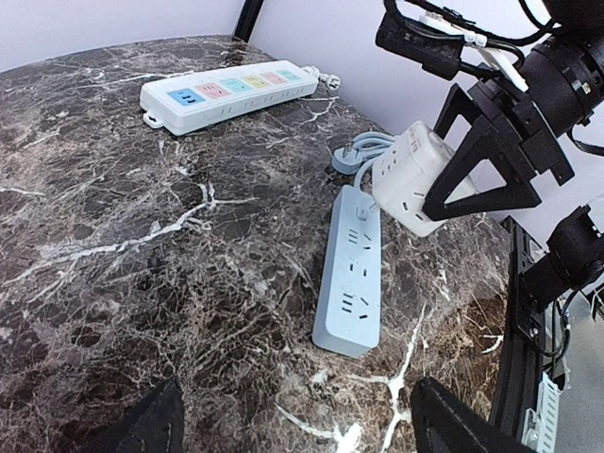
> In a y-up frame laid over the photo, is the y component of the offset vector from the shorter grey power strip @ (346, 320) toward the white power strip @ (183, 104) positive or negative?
positive
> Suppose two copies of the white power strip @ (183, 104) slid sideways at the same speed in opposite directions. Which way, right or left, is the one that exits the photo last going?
right
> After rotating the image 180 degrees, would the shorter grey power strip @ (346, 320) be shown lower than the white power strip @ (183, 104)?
no
